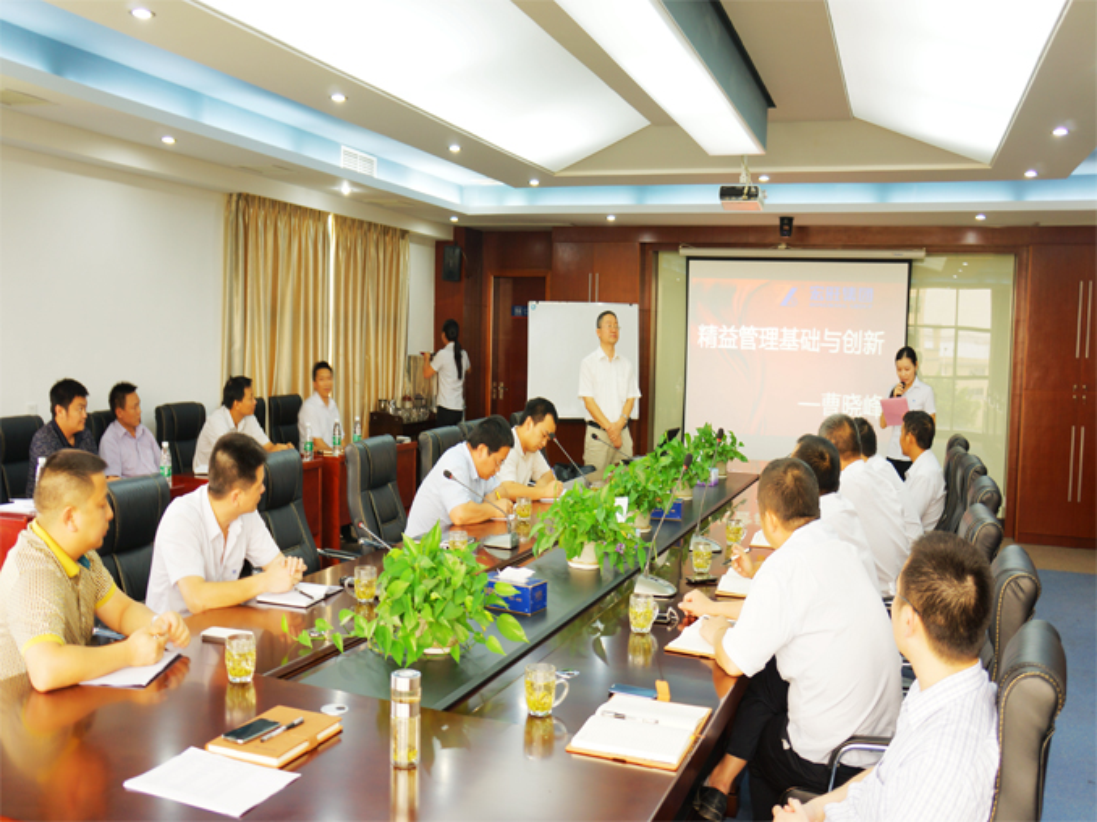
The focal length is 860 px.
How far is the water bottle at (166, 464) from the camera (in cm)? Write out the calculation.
Endpoints: (167, 441), (169, 488)
Physical size ~ 28.8 cm
Size in the image = sqrt((169 - 167)**2 + (488 - 441)**2) = 47 px
Depth = focal length * physical size / size in the image = 860 * 28.8 / 47 = 527.0 cm
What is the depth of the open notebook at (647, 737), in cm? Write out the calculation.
Endpoints: (566, 750), (711, 710)
Physical size ~ 31.5 cm
Size in the image = sqrt((711 - 566)**2 + (750 - 710)**2) = 150 px
Depth = focal length * physical size / size in the image = 860 * 31.5 / 150 = 180.6 cm
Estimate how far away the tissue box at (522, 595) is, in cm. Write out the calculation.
Endpoints: (487, 585), (547, 594)
Physical size ~ 18.5 cm
Size in the image = sqrt((547 - 487)**2 + (594 - 585)**2) = 61 px
Depth = focal length * physical size / size in the image = 860 * 18.5 / 61 = 260.8 cm
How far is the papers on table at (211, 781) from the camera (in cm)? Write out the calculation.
Endpoints: (123, 785), (299, 774)
Physical size ~ 31.5 cm
Size in the image = sqrt((299 - 123)**2 + (785 - 774)**2) = 176 px
Depth = focal length * physical size / size in the image = 860 * 31.5 / 176 = 153.9 cm
